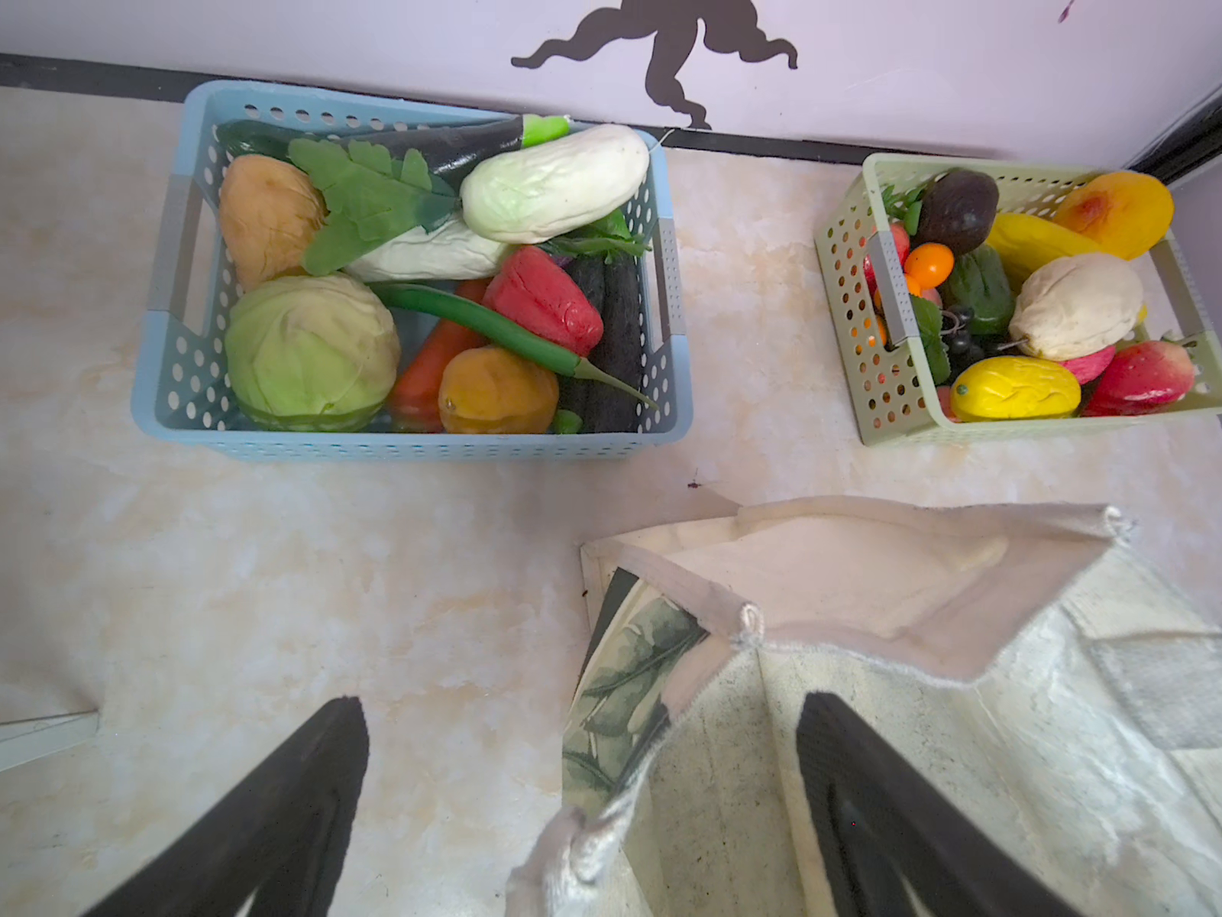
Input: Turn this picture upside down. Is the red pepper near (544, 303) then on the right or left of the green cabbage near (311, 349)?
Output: left
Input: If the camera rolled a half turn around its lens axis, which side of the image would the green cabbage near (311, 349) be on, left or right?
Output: right
